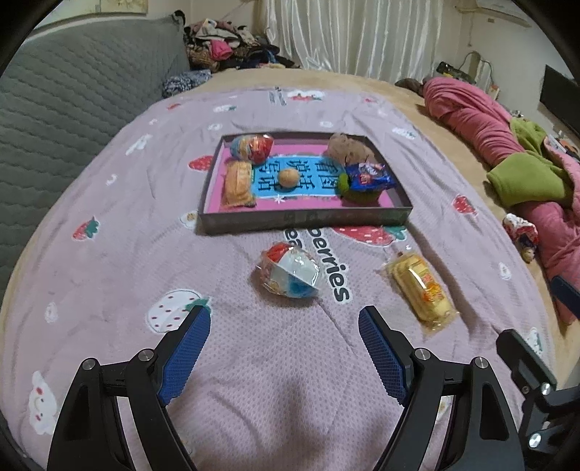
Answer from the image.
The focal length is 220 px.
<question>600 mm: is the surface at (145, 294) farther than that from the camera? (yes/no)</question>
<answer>no</answer>
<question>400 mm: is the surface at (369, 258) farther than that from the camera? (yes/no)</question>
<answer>no</answer>
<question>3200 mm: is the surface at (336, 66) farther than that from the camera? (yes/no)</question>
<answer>no</answer>
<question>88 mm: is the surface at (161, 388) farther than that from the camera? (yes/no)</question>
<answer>no</answer>
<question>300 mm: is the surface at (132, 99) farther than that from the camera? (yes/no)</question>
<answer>yes</answer>
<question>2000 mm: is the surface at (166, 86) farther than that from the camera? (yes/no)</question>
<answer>no</answer>
